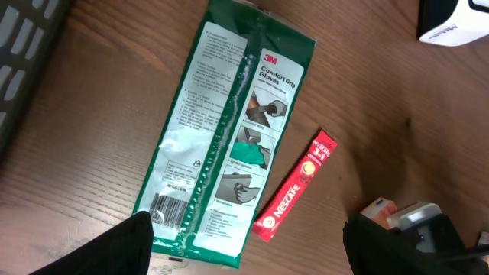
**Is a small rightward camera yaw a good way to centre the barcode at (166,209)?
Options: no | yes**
no

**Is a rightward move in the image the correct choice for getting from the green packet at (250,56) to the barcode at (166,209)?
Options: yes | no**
no

